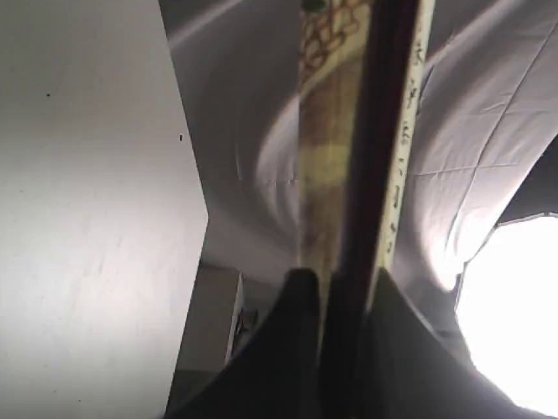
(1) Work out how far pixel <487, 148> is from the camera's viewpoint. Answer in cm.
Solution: Around 194.8 centimeters
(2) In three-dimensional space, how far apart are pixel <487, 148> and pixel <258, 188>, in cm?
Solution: Around 80.9 centimeters
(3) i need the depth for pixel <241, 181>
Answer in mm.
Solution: Around 2062 millimeters
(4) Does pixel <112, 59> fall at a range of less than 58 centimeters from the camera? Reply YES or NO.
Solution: YES
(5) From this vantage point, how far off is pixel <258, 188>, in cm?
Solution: Around 211.5 centimeters
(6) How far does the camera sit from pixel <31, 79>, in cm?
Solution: Around 29.5 centimeters
